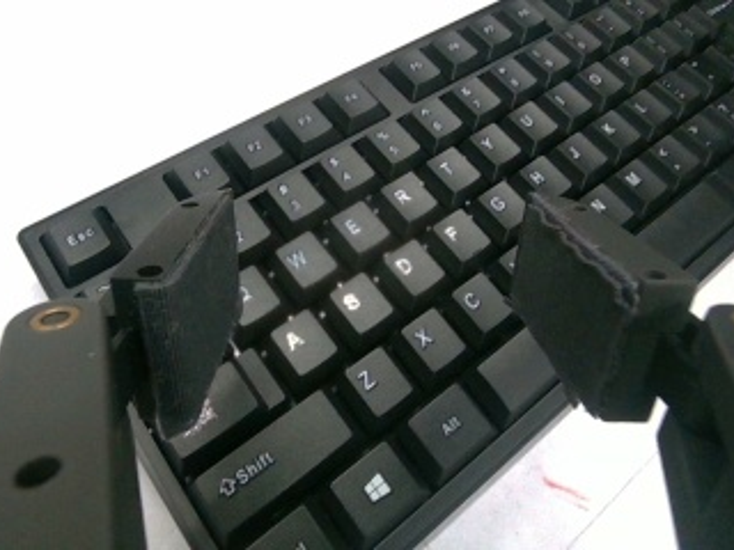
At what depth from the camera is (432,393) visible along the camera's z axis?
0.133 metres

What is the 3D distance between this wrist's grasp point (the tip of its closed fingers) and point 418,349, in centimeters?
3.7

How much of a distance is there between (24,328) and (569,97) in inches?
7.05

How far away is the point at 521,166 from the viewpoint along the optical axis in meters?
0.170

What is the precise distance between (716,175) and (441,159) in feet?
0.321

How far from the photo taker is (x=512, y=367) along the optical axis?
0.441ft

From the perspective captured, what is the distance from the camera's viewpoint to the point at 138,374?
7.5 cm

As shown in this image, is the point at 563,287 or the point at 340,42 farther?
the point at 340,42

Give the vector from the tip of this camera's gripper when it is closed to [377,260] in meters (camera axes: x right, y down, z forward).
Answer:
(0.003, 0.000, 0.038)

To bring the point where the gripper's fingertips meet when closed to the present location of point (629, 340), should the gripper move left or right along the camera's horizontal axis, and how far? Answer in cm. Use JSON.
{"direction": "right", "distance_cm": 3.5}

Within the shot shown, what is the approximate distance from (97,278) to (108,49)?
0.370 ft

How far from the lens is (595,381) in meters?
0.073

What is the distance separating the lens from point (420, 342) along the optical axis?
13.3cm

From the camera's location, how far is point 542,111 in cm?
18.0

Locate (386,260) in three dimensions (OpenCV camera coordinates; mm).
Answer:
(5, -4, 141)

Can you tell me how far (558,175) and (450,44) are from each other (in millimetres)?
64

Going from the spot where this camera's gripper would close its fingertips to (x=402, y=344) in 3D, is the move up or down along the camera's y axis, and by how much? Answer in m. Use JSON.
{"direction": "down", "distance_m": 0.023}

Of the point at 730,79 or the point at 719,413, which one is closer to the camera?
the point at 719,413

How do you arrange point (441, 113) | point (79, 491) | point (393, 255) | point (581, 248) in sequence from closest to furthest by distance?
point (79, 491) < point (581, 248) < point (393, 255) < point (441, 113)

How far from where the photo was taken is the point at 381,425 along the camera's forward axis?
12.4 centimetres

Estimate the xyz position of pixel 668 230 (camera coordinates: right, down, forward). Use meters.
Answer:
(0.096, -0.014, 0.162)

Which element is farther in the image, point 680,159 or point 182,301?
point 680,159

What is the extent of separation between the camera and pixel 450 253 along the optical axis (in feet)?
0.480

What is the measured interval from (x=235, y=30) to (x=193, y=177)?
9.6cm

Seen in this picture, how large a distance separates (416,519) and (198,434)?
0.181 feet

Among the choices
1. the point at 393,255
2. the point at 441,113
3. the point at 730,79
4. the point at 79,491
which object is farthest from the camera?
the point at 730,79

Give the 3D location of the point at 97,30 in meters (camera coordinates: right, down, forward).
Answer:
(-0.109, -0.099, 0.195)
